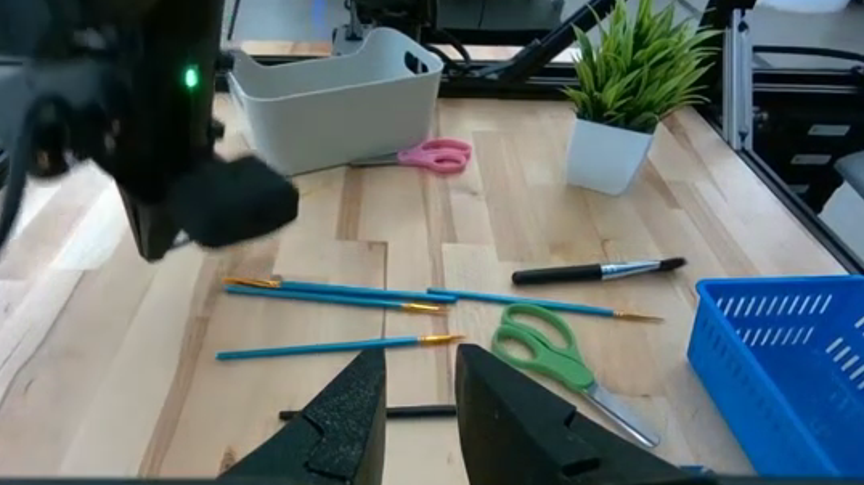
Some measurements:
> How far ahead along the tool axis is the dark-handled brush near <598, 272> from the TCP?
27.5 cm.
> left/right distance from the fingertips to the dark-handled brush near <598, 272>
Right: 15.9 cm.
